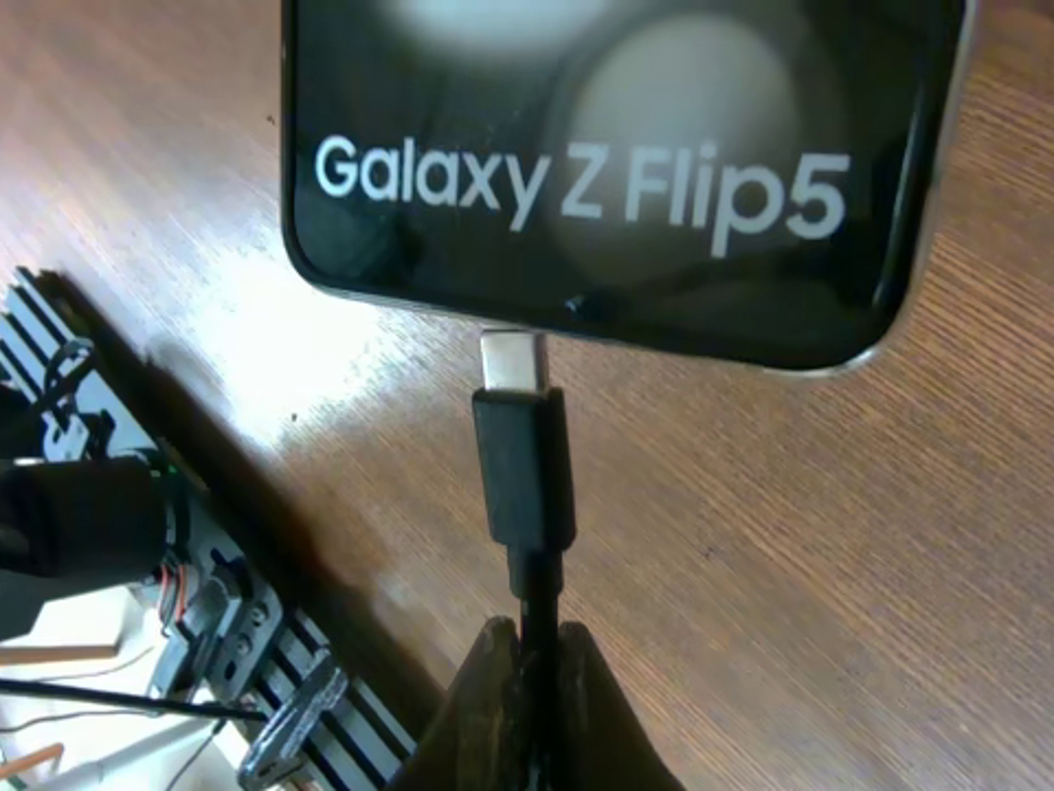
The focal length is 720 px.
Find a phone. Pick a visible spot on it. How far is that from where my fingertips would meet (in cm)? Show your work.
Where the fingertips would meet: at (545, 655), depth ≈ 9.5 cm
Phone: at (629, 172), depth ≈ 6.5 cm
Forward = object depth - fingertip depth = 6.5 - 9.5 = -3.0 cm
Right of the fingertips ≈ 0.8 cm
Down from the fingertips ≈ -5.5 cm
Total distance = √(forward² + right² + down²) = √((-3.0)² + 0.8² + (-5.5)²) = 6.3 cm
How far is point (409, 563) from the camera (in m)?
0.318
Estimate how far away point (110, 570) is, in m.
0.320
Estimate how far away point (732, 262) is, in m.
0.063
